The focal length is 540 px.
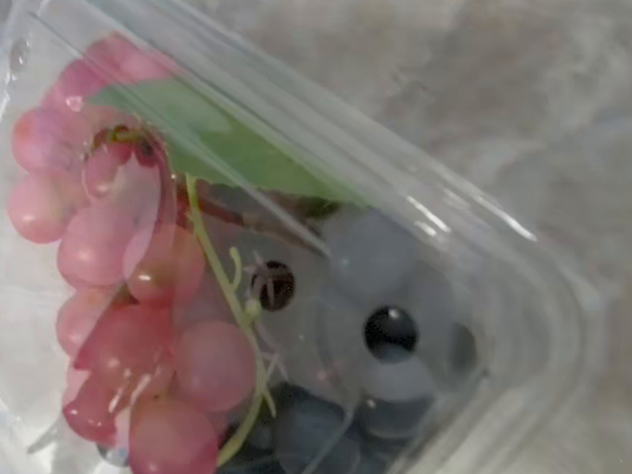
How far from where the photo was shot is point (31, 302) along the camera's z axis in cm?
25.4

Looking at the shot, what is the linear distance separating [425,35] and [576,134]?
0.173 ft

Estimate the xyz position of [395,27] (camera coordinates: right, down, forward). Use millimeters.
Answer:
(24, -65, 193)

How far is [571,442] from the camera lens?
6.88 inches

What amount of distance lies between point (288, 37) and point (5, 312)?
0.648 feet

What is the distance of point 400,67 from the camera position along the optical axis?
19.2cm

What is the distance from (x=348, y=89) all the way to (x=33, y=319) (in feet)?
0.61

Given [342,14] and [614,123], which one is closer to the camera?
[614,123]

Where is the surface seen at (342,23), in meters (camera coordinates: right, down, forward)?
(0.007, -0.070, 0.199)

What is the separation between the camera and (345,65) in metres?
0.20

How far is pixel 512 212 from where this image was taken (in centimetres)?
18.0

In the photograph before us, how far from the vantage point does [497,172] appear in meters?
0.18

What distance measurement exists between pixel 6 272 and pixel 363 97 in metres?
0.20

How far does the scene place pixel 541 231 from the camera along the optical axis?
0.18 meters

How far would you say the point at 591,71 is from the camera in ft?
0.57
